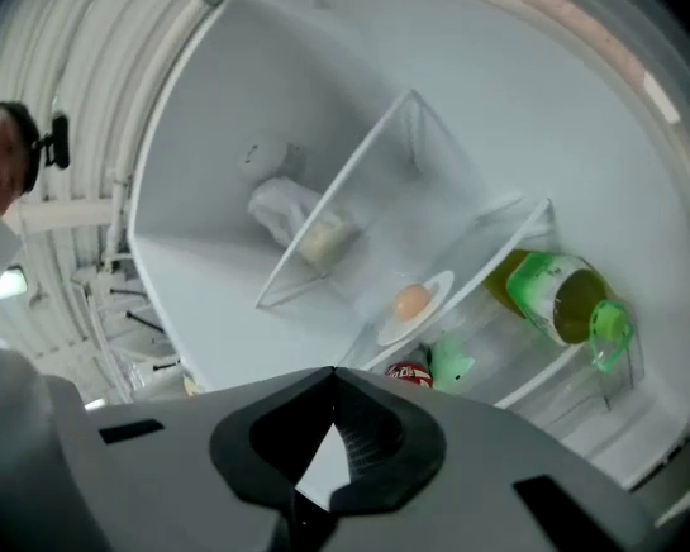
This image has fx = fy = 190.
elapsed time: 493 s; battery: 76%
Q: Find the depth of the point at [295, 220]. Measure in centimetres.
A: 38.1 cm
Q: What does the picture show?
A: A gripper's view into an open white fridge with clear shelves holding an egg on a white dish, a large bottle with a green cap, a red can and a few other items.
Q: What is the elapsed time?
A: The elapsed time is 493 s.
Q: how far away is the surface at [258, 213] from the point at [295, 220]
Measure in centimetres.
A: 7.9 cm
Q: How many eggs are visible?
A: Just one
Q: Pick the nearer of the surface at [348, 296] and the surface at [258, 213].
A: the surface at [258, 213]
